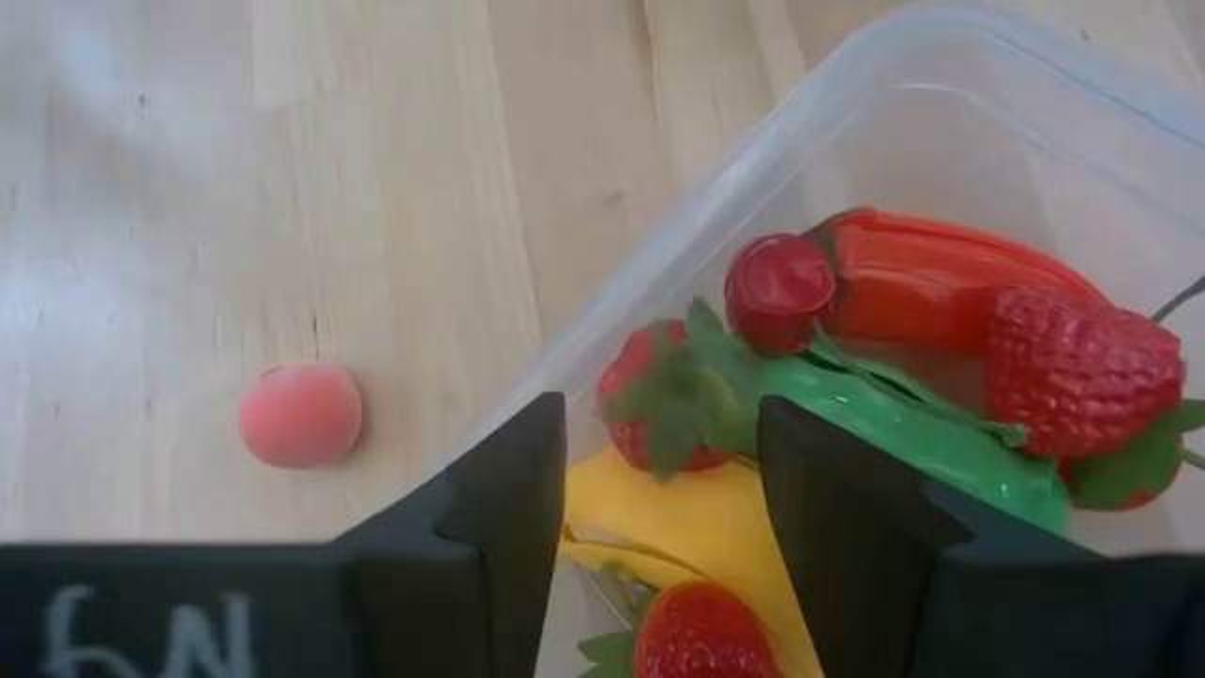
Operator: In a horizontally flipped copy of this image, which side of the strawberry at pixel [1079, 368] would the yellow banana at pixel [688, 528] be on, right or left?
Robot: right
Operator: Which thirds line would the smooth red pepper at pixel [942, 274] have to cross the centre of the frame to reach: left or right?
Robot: left
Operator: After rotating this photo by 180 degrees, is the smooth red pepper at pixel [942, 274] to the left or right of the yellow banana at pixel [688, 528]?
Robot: left
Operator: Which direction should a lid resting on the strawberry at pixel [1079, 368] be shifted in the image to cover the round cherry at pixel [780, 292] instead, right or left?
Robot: left
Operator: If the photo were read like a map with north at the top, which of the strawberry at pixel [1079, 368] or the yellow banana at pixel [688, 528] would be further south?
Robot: the yellow banana
